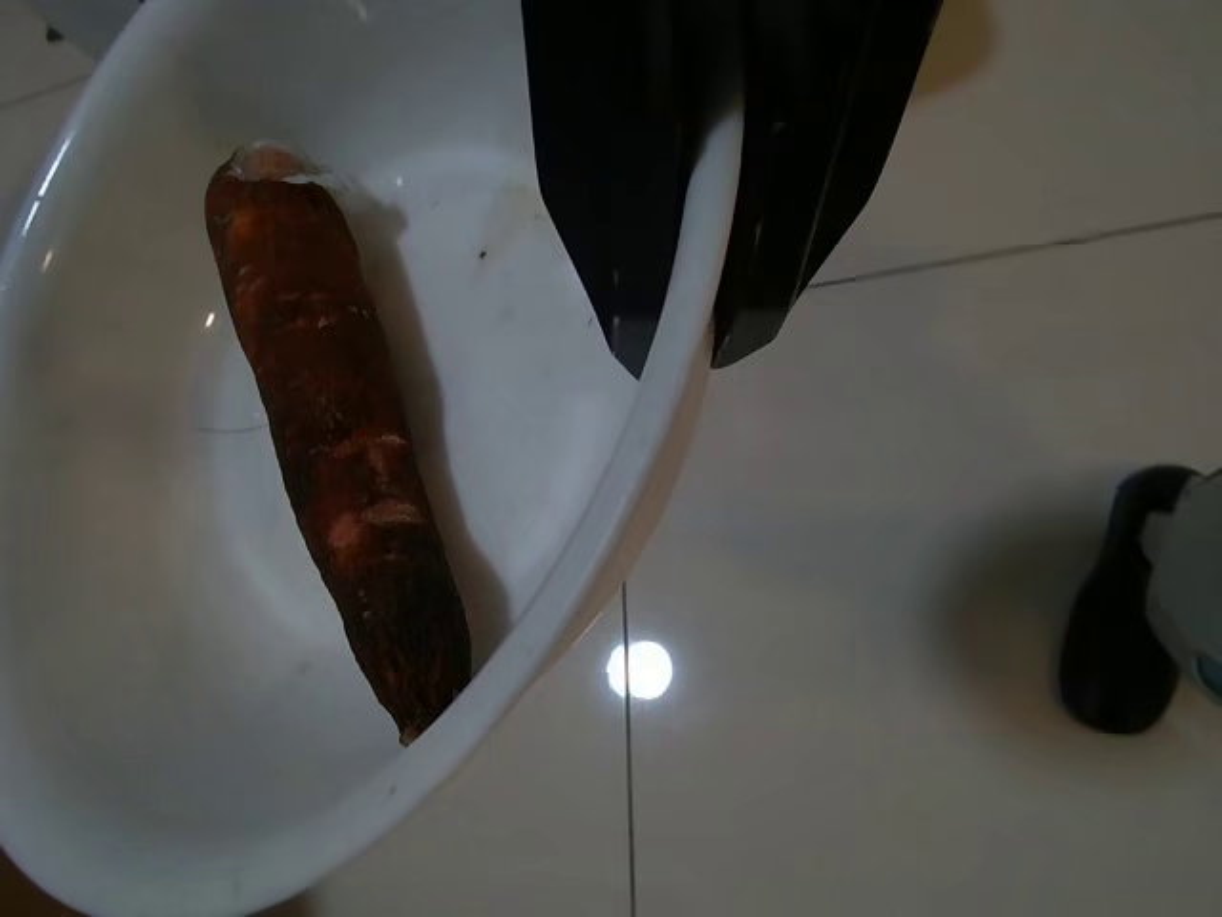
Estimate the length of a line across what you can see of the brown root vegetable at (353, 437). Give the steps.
Physical size ~ 2.1 cm
Edges: (280, 460), (405, 421)
Size in the image = sqrt((405 - 280)**2 + (460 - 421)**2) = 131 px
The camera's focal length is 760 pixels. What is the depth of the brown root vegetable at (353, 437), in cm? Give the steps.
Depth = focal length * physical size / size in the image = 760 * 2.1 / 131 = 12.2 cm
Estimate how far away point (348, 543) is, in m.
0.111
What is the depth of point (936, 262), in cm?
61.2
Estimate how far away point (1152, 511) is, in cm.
52.2
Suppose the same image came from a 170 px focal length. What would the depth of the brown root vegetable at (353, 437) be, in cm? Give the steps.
Depth = focal length * physical size / size in the image = 170 * 2.1 / 131 = 2.7 cm
